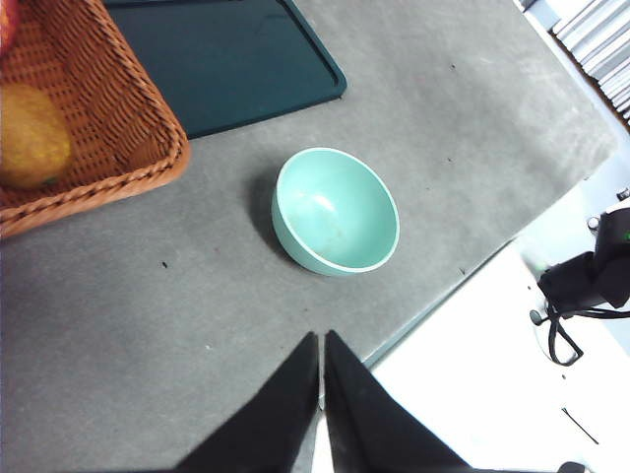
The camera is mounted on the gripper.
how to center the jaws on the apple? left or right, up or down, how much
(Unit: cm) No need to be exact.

22 centimetres to the left / 10 centimetres up

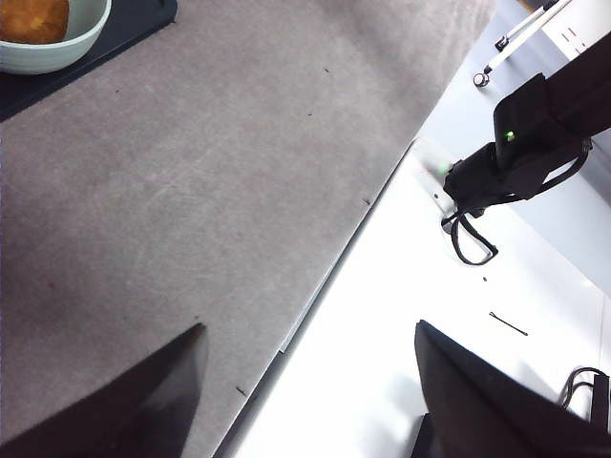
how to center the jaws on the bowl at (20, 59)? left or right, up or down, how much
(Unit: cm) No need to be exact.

19 centimetres to the left / 8 centimetres up

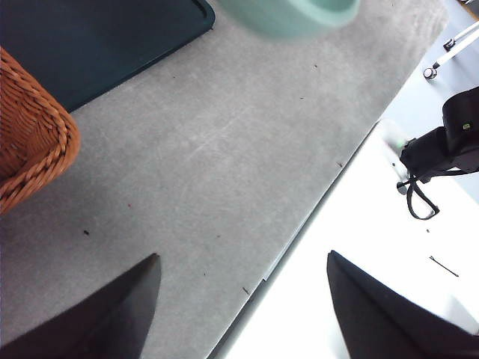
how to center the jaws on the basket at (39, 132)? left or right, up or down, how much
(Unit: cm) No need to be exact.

16 centimetres to the left / 1 centimetre up

